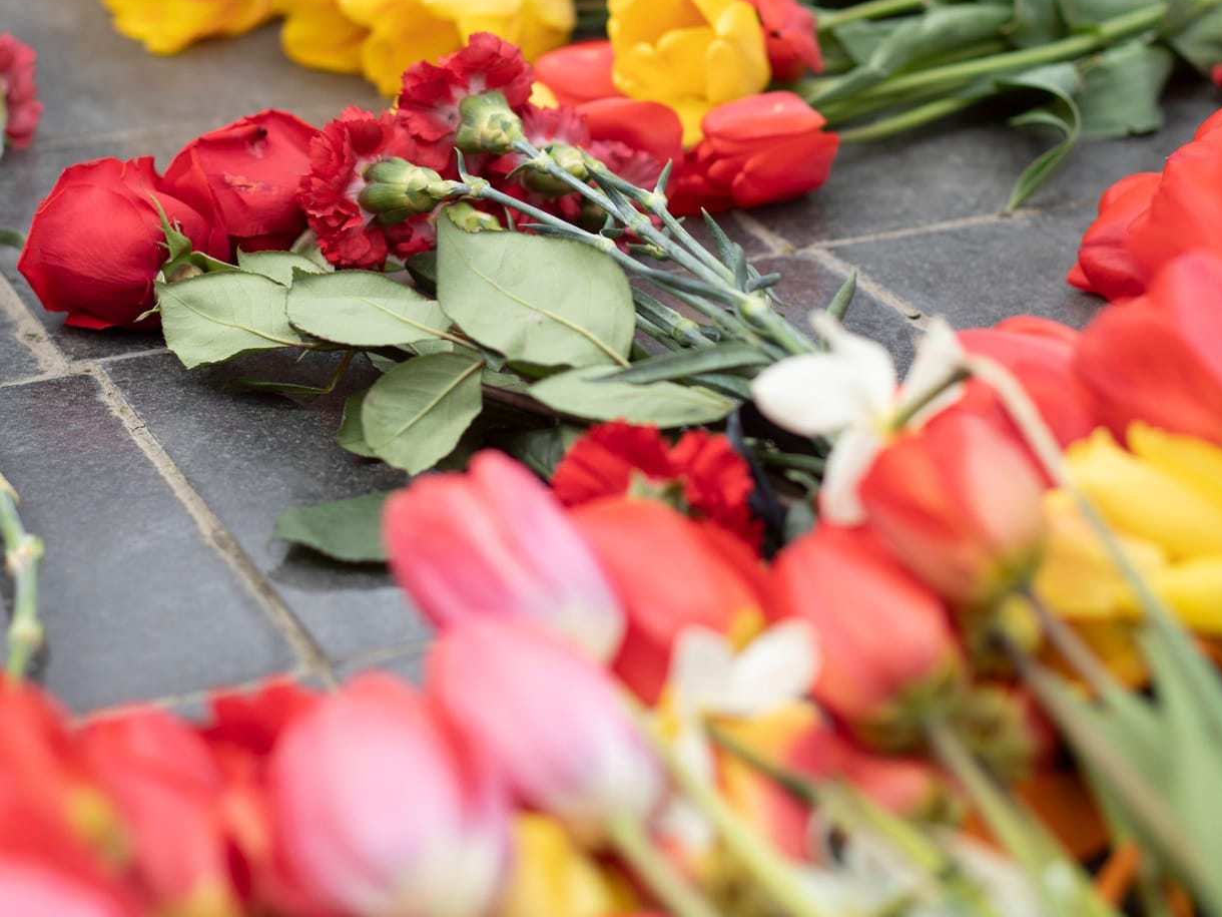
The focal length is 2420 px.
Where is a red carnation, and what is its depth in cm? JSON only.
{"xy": [661, 473], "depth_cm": 64.2}
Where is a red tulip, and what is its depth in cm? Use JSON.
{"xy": [1210, 348], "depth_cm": 56.6}
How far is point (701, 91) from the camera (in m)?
0.949
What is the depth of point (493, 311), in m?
0.731
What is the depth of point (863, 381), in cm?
57.7
